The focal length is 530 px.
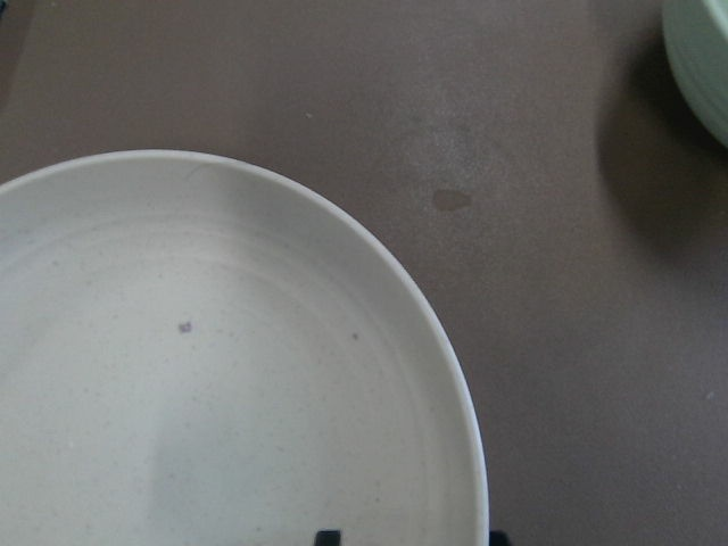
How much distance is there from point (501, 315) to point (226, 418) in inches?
3.69

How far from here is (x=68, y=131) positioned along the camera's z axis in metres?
0.200

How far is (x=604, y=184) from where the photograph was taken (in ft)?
0.595

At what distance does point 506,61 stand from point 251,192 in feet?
0.353

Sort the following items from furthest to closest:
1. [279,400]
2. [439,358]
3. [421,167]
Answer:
[421,167]
[279,400]
[439,358]

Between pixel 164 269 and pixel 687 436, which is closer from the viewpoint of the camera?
pixel 687 436

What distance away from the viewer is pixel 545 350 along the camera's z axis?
0.168 metres

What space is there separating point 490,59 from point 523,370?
0.115 meters

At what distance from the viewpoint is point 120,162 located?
0.168 metres

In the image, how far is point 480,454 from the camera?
14.0 centimetres

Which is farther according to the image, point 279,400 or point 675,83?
point 675,83

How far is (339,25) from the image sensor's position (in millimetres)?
206

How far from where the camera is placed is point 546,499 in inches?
6.14

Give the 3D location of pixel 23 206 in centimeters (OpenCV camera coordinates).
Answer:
(-11.0, -2.1, 16.9)

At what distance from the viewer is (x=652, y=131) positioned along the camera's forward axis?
0.607 feet

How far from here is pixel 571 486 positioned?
15.7cm

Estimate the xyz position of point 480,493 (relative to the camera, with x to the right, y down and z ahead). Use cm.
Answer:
(3.0, 5.7, 13.5)

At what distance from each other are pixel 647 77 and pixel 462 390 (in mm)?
137

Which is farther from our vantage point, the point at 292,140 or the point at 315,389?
the point at 292,140

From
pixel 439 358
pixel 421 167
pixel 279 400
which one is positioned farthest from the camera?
pixel 421 167

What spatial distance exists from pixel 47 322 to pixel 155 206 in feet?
0.177

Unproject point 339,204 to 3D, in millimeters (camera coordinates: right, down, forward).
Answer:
(-9, -24, 185)

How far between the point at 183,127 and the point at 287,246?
0.069m
